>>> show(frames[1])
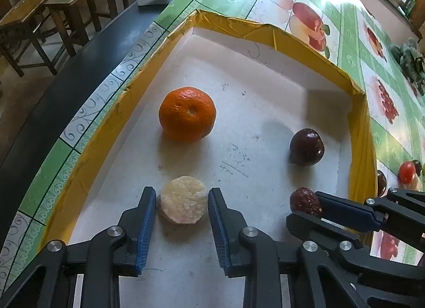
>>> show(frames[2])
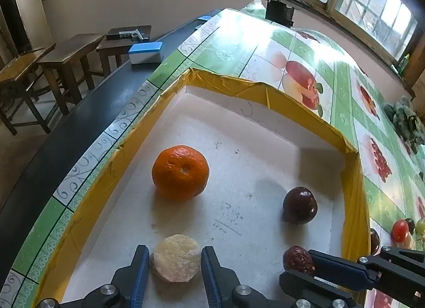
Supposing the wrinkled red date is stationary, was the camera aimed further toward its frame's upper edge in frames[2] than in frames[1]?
Yes

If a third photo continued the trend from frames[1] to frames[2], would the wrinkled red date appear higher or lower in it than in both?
Lower

